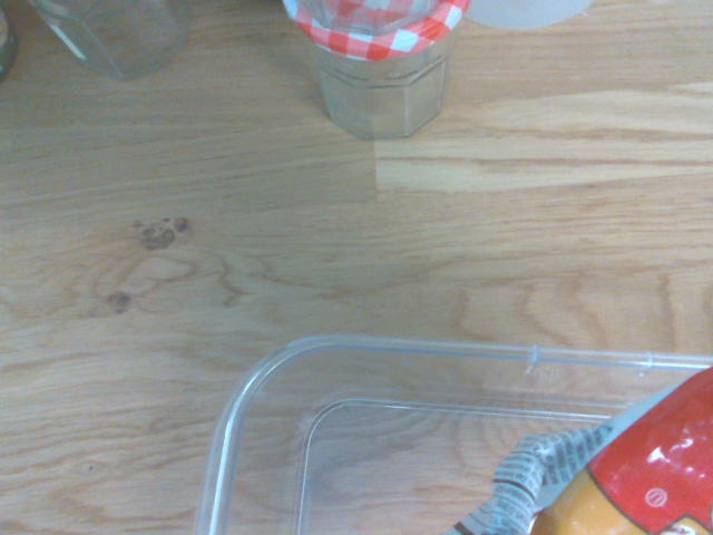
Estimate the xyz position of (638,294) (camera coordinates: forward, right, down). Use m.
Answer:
(0.350, 0.146, 0.013)

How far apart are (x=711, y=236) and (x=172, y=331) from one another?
0.287 meters

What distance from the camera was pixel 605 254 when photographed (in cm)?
35.7

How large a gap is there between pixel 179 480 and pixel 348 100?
0.684 ft

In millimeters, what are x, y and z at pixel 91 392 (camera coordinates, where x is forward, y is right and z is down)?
(350, -136, 64)

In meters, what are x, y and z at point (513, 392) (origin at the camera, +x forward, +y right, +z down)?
(0.339, 0.079, 0.062)

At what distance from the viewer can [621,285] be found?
35.2 centimetres

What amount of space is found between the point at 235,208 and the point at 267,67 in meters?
0.090

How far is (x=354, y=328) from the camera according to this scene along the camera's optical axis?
353mm

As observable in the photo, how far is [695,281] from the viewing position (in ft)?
1.151

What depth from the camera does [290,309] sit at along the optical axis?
1.171 ft

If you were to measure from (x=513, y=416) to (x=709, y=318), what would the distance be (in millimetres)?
112

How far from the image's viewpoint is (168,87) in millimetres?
397

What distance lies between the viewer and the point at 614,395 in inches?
13.29

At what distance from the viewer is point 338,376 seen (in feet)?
1.133

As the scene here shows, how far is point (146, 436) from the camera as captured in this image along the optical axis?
343 millimetres

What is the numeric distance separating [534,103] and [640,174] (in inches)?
2.74

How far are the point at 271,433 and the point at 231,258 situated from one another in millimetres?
96
